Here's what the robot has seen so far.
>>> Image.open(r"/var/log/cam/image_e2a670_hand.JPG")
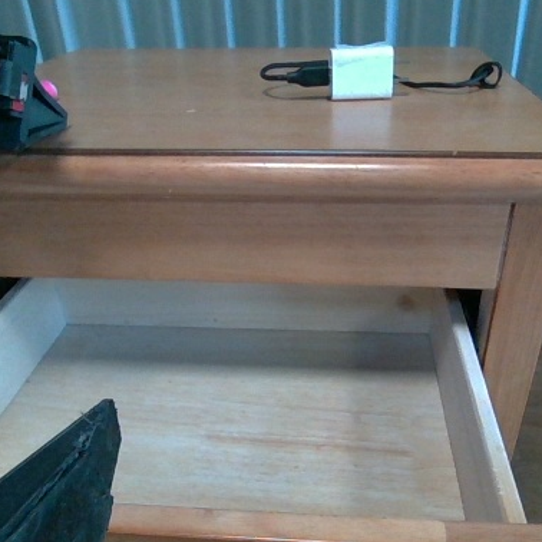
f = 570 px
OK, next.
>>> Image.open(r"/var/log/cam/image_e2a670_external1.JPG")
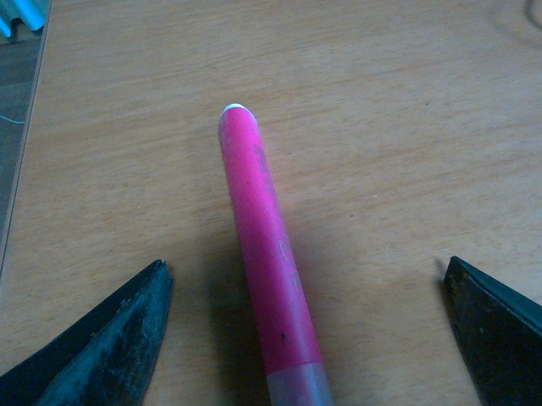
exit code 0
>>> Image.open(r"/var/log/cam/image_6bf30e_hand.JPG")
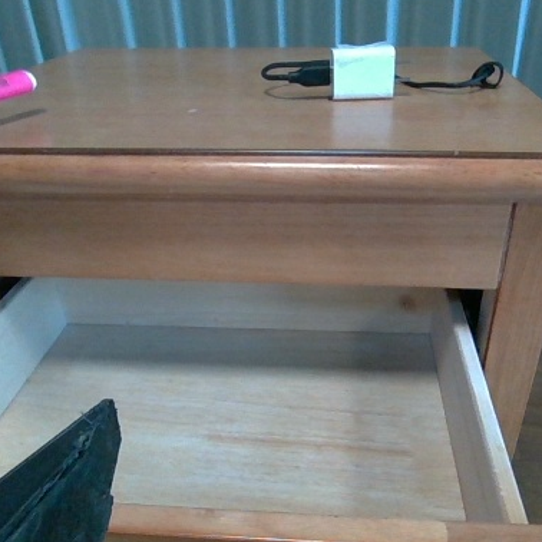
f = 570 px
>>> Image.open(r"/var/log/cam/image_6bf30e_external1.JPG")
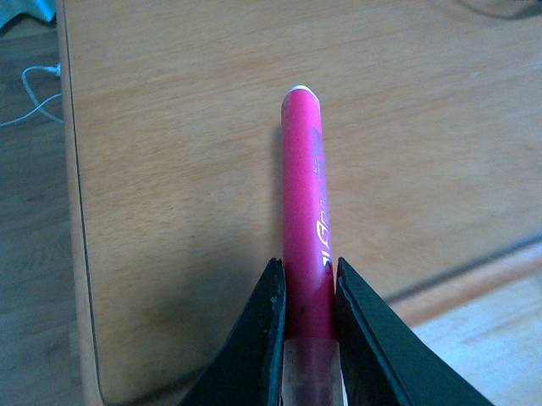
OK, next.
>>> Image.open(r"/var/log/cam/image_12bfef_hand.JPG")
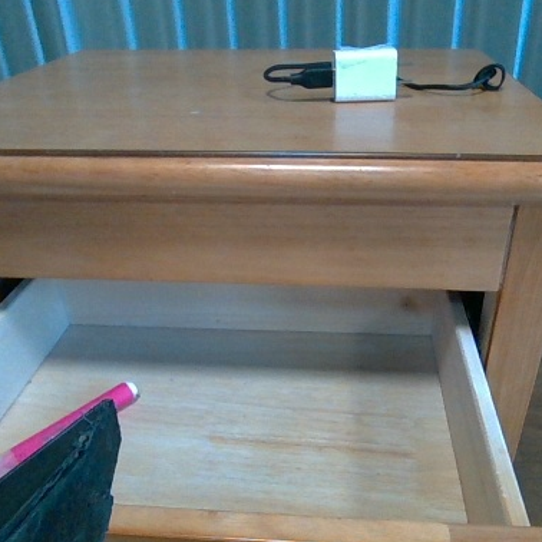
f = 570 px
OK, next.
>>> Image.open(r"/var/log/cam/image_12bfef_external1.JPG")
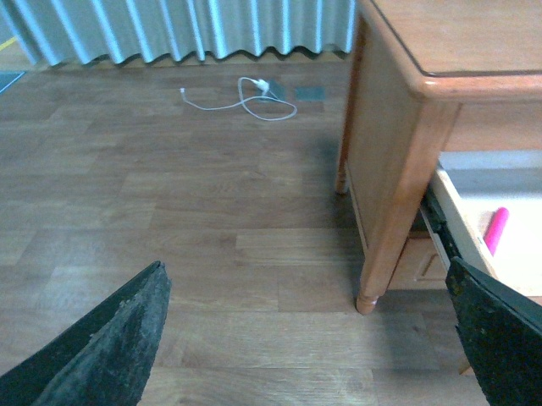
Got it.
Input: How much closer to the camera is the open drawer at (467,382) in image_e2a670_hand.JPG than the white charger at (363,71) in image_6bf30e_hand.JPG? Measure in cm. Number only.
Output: 8.4
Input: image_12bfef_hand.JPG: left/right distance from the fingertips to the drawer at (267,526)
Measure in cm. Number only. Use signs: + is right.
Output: -2.0
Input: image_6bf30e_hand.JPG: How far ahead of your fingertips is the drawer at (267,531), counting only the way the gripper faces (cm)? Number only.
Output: 7.2
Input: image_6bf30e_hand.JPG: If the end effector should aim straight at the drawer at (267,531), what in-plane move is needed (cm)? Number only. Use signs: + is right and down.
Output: [-2.0, +12.9]
